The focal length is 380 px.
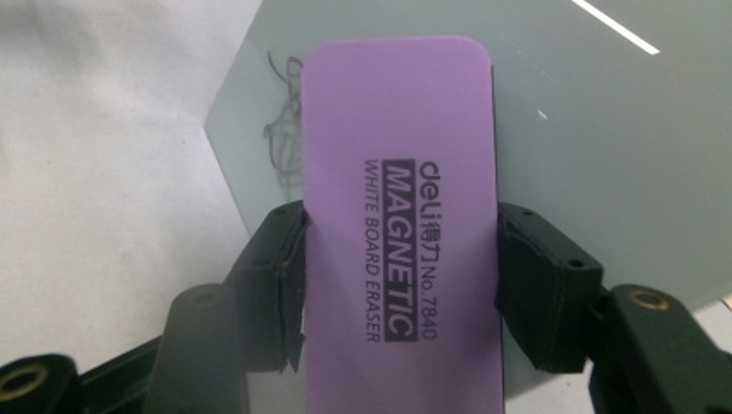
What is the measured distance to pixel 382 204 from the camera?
0.08 m

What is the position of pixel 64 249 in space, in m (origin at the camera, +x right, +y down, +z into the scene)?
(-0.142, 0.020, 0.176)

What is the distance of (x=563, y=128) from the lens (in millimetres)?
102

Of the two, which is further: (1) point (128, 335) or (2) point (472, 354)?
(1) point (128, 335)

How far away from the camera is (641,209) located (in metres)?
0.09

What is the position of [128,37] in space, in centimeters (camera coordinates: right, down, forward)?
(-17.7, -12.7, 27.8)

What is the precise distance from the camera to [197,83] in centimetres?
26.9

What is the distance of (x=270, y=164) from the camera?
194 mm

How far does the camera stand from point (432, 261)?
83 mm

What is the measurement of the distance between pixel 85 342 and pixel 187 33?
0.801 ft

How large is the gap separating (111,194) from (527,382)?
212 mm

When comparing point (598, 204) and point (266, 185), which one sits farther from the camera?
point (266, 185)

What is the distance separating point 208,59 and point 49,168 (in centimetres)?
13.8

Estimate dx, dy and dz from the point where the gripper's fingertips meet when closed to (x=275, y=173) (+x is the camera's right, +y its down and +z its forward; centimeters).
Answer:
(-5.5, -2.3, 7.9)

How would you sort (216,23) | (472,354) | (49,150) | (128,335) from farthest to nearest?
(216,23) > (49,150) > (128,335) > (472,354)

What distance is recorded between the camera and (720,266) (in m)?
0.08

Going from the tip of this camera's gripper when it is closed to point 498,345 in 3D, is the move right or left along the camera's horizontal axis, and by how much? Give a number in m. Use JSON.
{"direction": "right", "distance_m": 0.020}

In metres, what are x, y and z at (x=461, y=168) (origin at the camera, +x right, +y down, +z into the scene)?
(0.021, -0.009, 0.083)

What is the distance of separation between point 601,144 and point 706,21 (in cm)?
3.2

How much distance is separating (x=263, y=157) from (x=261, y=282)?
142mm

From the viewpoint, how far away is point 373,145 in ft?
0.28

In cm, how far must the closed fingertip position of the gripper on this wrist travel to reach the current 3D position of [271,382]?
10.4

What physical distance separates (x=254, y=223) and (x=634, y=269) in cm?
17.0

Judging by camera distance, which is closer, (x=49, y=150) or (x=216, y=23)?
(x=49, y=150)

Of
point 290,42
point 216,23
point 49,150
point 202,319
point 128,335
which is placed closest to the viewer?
point 202,319

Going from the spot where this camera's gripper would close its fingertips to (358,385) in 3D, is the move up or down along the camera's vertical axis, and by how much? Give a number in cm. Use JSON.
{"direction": "down", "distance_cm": 3.3}

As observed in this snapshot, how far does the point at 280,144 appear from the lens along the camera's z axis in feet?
0.62
